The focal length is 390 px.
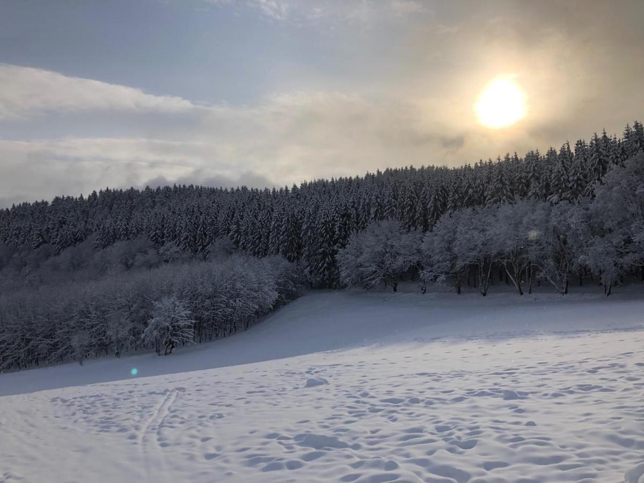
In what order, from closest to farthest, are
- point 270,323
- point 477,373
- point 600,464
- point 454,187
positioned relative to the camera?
1. point 600,464
2. point 477,373
3. point 270,323
4. point 454,187

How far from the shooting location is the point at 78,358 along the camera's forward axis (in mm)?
53594

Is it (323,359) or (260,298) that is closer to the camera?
(323,359)

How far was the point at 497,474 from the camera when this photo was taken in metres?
6.01

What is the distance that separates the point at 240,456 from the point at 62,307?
61385 millimetres

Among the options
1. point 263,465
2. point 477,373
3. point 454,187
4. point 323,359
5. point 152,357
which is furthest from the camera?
point 454,187

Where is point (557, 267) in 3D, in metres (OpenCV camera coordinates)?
(30.04, 3.31, 50.00)

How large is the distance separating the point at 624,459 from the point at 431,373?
25.9 ft

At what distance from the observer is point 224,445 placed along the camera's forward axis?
8766mm

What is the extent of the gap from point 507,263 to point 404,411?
58.7 m

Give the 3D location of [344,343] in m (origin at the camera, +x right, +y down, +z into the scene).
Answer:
(2.24, 10.03, 38.53)

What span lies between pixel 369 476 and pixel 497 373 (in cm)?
774

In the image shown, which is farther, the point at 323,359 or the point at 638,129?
the point at 638,129

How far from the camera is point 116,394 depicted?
16.0 m

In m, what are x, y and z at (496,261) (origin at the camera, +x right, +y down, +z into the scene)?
(25.09, 2.82, 56.56)

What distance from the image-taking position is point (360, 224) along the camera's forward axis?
7700 cm

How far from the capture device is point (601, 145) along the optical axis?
55375 mm

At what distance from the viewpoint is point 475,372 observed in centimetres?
1308

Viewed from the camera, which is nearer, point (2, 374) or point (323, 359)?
point (323, 359)

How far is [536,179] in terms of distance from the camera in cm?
6456

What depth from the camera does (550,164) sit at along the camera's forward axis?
62.8 meters

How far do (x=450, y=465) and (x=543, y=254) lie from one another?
49622 mm

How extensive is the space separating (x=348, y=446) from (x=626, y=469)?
4.55 metres
